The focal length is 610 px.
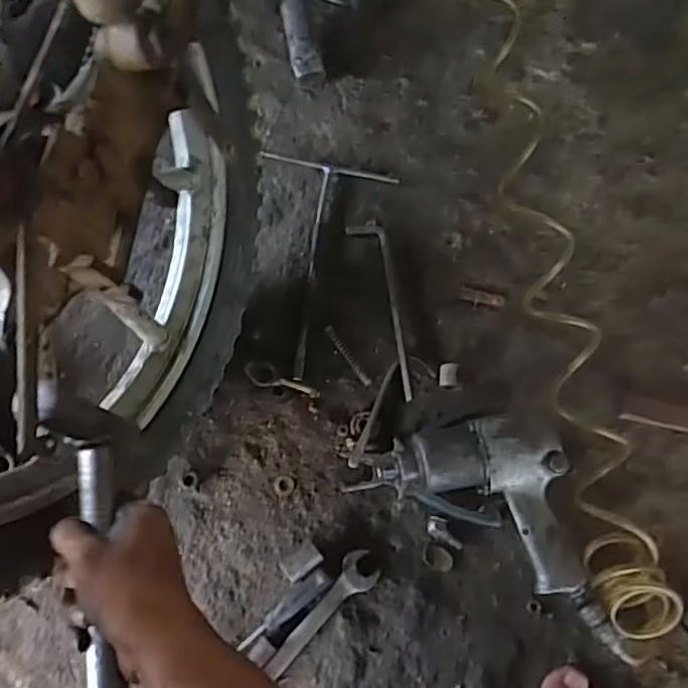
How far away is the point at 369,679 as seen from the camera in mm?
588

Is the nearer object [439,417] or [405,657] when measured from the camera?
[405,657]

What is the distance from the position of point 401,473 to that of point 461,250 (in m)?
0.302

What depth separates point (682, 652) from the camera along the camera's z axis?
0.605 metres

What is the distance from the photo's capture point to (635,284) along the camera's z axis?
0.749m

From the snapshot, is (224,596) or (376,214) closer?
(224,596)

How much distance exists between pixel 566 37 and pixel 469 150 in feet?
0.862

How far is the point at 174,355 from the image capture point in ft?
1.963

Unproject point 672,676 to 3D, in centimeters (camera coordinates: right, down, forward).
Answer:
(32.0, 32.4, 59.3)

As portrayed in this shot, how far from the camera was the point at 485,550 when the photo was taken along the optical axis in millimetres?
633

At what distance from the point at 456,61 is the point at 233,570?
742mm

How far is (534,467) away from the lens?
603 mm

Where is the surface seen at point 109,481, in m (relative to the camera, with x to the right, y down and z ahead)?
(-0.176, 0.103, 0.456)

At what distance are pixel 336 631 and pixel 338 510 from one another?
0.115 meters

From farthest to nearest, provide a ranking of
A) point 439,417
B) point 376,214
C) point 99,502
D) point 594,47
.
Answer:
point 594,47
point 376,214
point 439,417
point 99,502

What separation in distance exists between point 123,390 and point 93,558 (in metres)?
0.205

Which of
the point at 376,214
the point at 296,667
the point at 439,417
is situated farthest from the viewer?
the point at 376,214

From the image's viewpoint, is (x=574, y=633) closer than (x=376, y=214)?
Yes

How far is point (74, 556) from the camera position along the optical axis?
0.391 m

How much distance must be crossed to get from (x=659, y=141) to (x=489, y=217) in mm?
299

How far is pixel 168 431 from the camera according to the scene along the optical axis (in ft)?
1.911

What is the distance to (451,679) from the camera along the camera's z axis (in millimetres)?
589

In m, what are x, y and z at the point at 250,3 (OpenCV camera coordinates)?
(-0.133, -0.488, 0.872)
